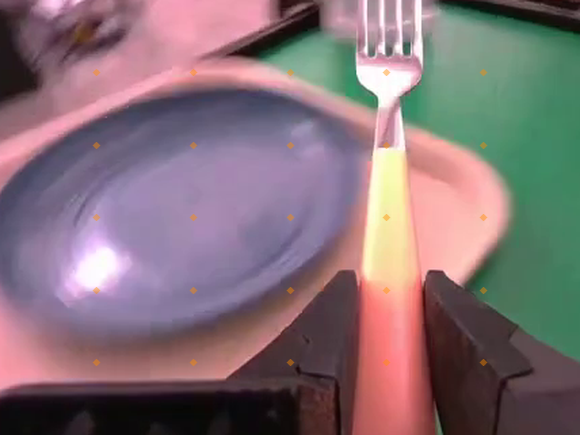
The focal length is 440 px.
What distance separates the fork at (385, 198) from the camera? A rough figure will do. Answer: Approx. 12 cm
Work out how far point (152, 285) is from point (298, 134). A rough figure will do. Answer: Approx. 16 cm
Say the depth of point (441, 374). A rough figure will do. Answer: Approx. 8 cm
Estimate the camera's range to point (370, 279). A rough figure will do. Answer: Approx. 10 cm
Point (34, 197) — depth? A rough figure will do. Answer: Approx. 34 cm
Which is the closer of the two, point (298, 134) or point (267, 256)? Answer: Point (267, 256)
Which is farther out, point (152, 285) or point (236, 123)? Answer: Point (236, 123)
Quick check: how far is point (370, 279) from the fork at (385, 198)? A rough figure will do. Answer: Approx. 3 cm
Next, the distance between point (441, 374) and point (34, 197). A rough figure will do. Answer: Approx. 34 cm
